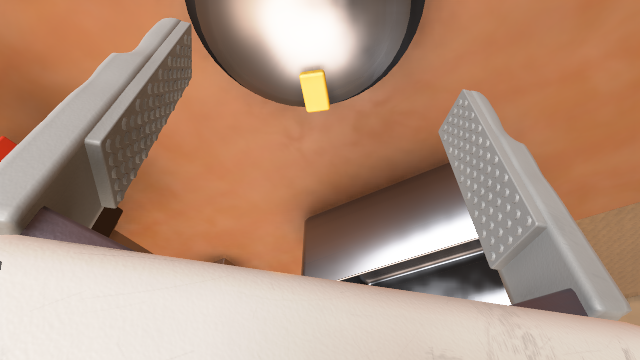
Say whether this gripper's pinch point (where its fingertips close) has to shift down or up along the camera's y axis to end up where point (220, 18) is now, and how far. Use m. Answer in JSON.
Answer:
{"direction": "up", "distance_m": 0.053}

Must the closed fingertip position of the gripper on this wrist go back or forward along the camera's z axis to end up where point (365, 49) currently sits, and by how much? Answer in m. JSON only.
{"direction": "forward", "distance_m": 0.072}

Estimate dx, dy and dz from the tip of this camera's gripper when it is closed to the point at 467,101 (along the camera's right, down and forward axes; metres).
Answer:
(0.053, 0.008, -0.005)

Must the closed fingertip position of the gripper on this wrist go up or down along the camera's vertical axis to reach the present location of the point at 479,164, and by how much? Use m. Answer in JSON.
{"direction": "down", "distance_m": 0.033}

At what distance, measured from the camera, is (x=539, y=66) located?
269 mm

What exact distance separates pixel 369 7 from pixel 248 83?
8.9cm

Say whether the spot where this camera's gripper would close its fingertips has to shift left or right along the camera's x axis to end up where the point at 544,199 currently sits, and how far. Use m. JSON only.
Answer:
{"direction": "right", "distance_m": 0.059}

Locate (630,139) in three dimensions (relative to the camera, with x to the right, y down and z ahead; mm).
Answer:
(275, -36, 315)

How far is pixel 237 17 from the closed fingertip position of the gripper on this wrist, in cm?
9.4

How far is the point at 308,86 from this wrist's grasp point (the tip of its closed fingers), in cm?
8.6

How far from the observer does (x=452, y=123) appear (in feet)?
0.471

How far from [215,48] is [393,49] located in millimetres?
109

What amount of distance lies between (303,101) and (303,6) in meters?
0.063

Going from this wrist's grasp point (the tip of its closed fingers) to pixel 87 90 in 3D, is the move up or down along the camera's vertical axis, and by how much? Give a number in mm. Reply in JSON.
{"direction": "down", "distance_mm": 17}

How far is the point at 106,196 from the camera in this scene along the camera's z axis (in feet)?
0.284

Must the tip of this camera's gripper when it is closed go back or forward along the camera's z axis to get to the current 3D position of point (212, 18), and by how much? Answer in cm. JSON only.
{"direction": "forward", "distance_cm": 6.1}

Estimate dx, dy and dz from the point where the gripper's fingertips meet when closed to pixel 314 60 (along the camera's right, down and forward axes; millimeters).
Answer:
(-7, -34, 75)

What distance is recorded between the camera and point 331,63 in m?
0.218

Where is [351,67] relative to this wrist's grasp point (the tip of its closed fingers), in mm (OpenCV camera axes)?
(16, -32, 80)

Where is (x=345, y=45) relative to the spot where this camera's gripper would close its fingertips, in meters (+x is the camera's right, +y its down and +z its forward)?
(0.012, -0.041, 0.069)
